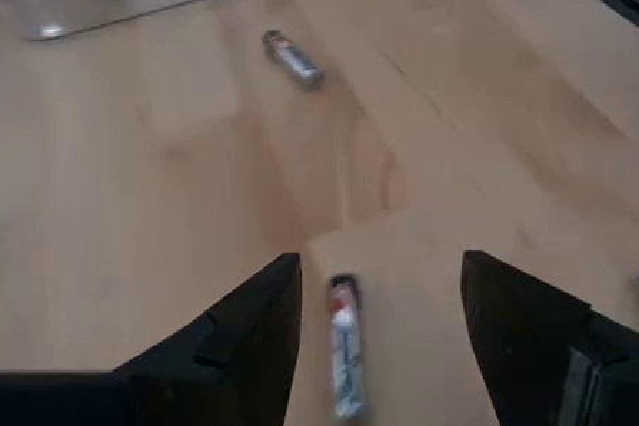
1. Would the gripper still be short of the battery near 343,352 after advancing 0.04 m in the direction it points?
no
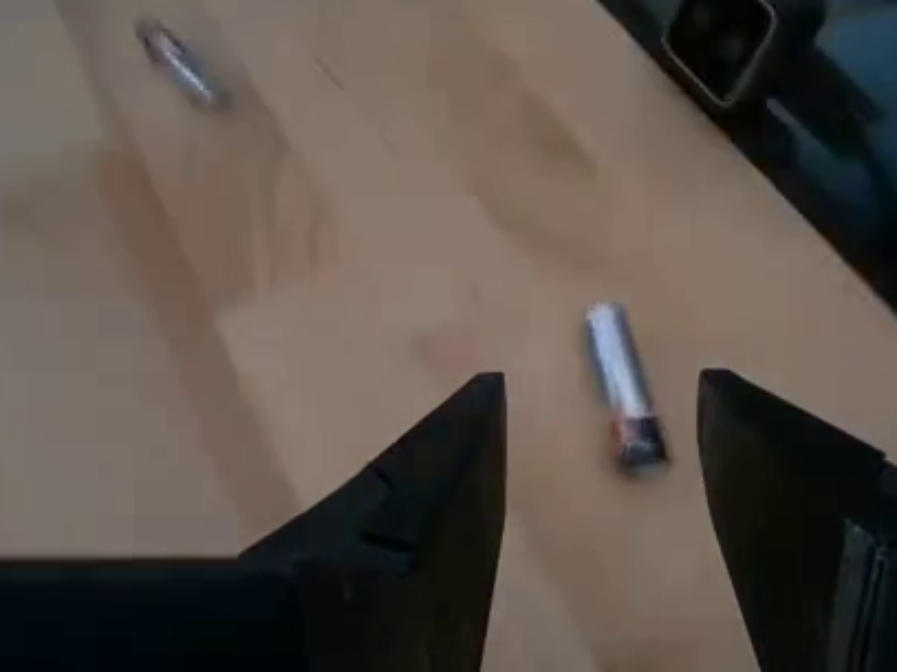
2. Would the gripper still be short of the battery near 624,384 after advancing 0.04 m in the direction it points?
yes
